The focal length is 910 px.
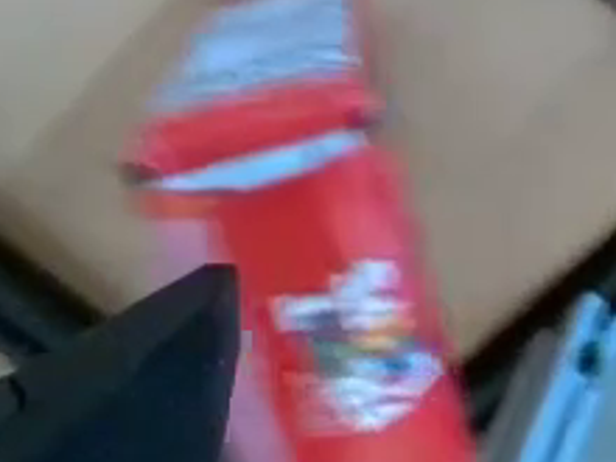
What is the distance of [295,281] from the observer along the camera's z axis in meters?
0.138

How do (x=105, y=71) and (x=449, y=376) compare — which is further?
(x=105, y=71)

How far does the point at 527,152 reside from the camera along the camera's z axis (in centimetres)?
26.3

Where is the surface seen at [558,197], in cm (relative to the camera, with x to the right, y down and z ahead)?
(7.6, -1.0, 27.0)

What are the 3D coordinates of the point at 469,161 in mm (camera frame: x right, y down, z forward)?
(48, -21, 264)

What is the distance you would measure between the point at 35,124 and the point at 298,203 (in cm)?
14.8

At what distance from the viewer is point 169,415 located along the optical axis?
0.283 ft

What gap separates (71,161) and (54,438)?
0.205 meters

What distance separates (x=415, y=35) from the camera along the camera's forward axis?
248mm

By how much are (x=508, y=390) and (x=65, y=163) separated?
150 millimetres

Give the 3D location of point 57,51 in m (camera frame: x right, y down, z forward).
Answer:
(-0.067, -0.049, 0.250)

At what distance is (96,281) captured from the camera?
0.921 feet

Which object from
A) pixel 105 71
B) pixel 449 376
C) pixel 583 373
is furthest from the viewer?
pixel 583 373

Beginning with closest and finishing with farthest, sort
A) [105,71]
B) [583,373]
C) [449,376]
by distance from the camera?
[449,376], [105,71], [583,373]

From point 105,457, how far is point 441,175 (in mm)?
203

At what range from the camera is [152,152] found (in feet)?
0.448

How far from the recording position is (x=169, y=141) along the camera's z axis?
13.6cm

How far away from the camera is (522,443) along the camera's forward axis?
0.860ft

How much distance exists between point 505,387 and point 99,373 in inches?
8.95

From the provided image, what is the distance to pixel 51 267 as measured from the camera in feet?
0.914

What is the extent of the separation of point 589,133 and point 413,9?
0.065 metres

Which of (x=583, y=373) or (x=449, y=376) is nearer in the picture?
(x=449, y=376)
